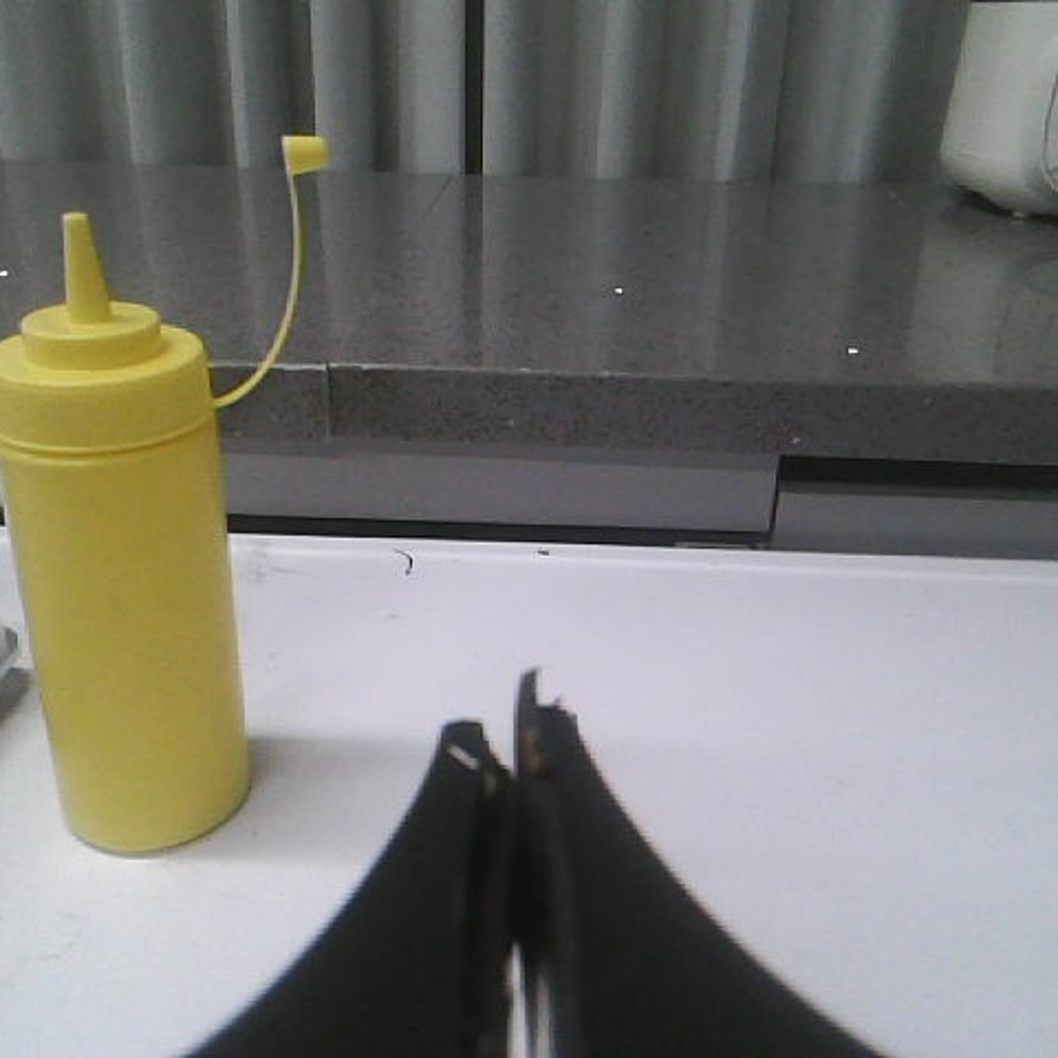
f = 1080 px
If the bottle at x=102, y=417 swapped spots with whatever lies at the centre of the frame, would the centre item head left or right?
1) left 2) right
1
After spinning the image half a turn, is the bottle at x=102, y=417 on the left-hand side?
1) yes 2) no
2
